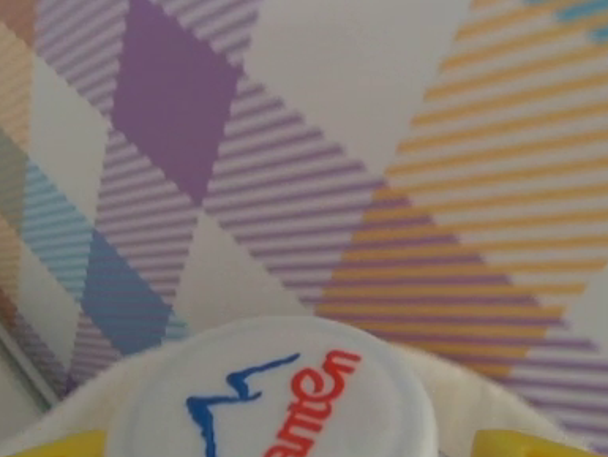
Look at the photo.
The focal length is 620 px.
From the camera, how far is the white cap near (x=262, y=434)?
about 0.071 meters
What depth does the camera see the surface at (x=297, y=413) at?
about 0.073 meters
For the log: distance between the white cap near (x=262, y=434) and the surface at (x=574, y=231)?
about 0.178 meters
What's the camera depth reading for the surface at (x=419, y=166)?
about 0.249 meters
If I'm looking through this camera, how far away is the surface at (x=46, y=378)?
about 0.538 meters
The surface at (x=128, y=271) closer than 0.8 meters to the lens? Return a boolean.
true
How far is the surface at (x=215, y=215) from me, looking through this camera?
about 0.340 meters
